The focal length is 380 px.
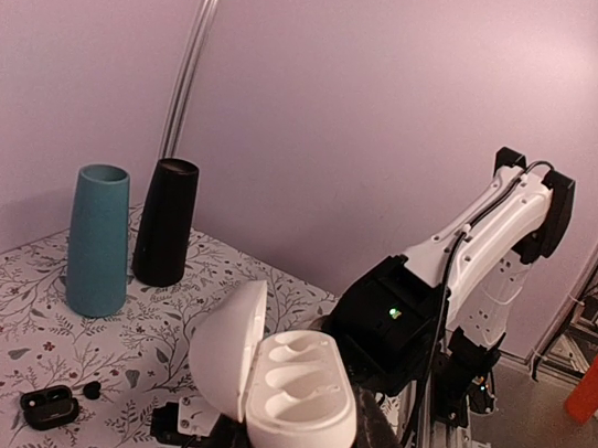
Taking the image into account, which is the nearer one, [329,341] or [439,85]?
[329,341]

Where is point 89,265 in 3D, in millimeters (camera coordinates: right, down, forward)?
(-284, 57, 457)

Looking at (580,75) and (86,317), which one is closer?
(86,317)

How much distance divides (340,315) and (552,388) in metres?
0.744

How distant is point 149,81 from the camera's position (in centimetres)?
73.3

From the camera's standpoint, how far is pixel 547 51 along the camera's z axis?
58.1 cm

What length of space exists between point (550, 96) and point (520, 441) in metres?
0.651

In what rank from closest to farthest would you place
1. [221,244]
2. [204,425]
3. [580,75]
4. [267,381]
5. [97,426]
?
[267,381]
[204,425]
[97,426]
[580,75]
[221,244]

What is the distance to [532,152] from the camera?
64.5 centimetres

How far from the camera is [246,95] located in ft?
2.651

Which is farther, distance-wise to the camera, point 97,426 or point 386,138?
point 386,138

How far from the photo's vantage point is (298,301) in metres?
0.736

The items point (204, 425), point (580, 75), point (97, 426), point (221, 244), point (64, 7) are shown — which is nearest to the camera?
point (204, 425)

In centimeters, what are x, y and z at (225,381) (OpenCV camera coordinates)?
(-1.6, 3.5, 7.8)

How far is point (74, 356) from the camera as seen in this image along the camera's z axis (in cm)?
41.7

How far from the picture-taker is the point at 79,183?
16.78 inches

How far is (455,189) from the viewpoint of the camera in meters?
0.717

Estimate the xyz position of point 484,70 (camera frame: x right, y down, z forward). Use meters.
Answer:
(0.365, -0.301, 0.636)

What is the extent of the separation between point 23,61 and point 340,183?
2.109 ft

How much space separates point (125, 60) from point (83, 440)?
2.128ft

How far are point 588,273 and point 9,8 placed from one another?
115.4 cm

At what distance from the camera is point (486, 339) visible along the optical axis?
0.501 m

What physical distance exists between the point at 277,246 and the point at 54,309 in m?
0.516
